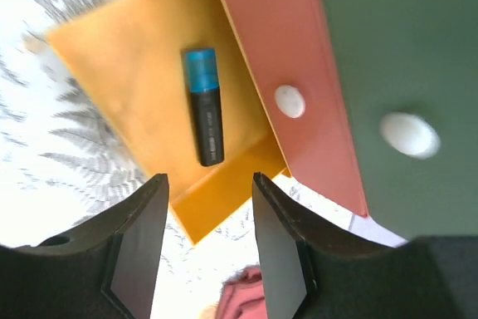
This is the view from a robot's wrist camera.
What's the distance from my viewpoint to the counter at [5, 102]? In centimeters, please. It's about 21.9 cm away.
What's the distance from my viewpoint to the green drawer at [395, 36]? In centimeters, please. It's about 12.3 cm away.
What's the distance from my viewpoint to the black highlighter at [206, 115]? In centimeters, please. It's about 27.9 cm away.
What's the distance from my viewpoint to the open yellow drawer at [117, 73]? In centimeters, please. It's about 25.0 cm away.
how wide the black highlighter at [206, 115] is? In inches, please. My estimate is 1.0 in.
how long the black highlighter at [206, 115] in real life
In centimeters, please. About 10.5 cm, I think.
